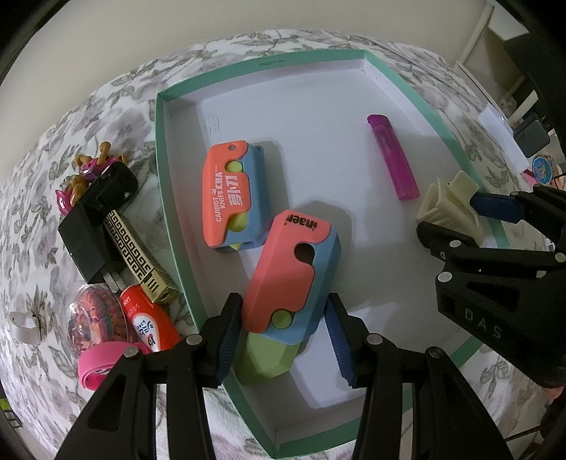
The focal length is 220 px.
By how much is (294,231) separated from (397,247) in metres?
0.08

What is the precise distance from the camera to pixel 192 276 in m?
0.11

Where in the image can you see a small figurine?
[92, 170]

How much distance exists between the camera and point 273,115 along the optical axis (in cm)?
16.0

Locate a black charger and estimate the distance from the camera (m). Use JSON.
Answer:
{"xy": [96, 226], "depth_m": 0.109}

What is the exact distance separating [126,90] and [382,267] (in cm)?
37.2

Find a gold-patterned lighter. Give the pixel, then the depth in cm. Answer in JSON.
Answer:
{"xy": [142, 262], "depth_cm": 11.5}

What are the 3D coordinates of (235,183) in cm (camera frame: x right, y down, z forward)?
(-2.7, -3.4, 12.1)

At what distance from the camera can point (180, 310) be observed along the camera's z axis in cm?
12.6

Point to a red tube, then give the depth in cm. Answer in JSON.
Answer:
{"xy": [149, 322], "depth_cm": 10.6}

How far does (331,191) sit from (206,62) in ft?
0.77

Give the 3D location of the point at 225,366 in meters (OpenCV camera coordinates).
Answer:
(-0.022, 0.048, 0.074)

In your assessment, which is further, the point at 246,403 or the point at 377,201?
the point at 377,201

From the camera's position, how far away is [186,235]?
0.408ft

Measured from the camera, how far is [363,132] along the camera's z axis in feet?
0.51

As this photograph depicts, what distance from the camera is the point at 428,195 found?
128mm

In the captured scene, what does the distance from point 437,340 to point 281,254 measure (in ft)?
0.43

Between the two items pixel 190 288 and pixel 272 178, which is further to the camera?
pixel 272 178

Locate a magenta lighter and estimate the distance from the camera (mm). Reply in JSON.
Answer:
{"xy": [393, 156], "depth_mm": 140}

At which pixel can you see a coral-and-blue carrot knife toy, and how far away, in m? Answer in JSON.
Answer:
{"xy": [283, 269], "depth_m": 0.106}

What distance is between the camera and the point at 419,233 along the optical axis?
0.426 ft

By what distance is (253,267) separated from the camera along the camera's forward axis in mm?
131

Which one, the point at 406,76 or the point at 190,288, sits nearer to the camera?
the point at 190,288
